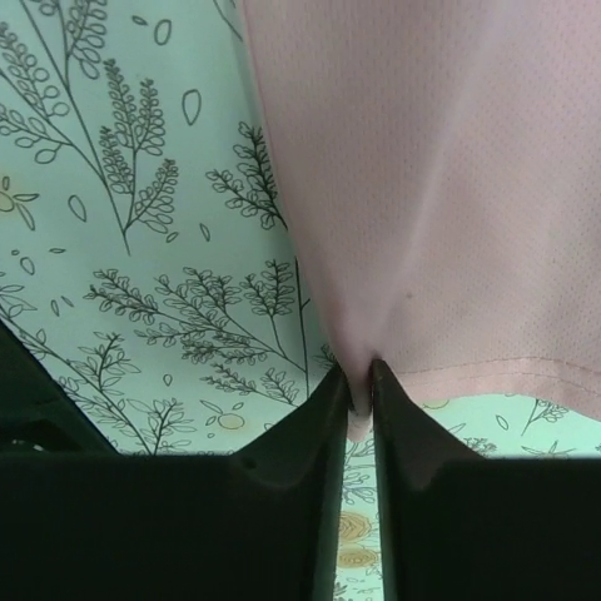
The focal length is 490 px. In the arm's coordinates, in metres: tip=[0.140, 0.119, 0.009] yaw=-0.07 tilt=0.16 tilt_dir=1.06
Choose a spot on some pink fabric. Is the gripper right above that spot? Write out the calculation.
Pink fabric: at (520, 182)
Spot straight below the gripper: (358, 369)
Gap right in the picture: about 0.036 m
Gap up in the picture: about 0.062 m
Picture right, in the arm's axes = (cos(yaw), sin(yaw)) = (cos(-0.07), sin(-0.07)) = (0.998, -0.070)
Picture up, in the arm's axes = (-sin(yaw), cos(yaw)) = (0.070, 0.998)
Move = gap right * picture right + gap up * picture up = 0.036 * (0.998, -0.070) + 0.062 * (0.070, 0.998) = (0.040, 0.059) m
Target = tip + move = (0.140, 0.119) + (0.040, 0.059) = (0.180, 0.178) m
Length of the move = sqrt(0.040^2 + 0.059^2) = 0.071 m
Lined up (within 0.02 m)? 0.071 >= 0.02, so no
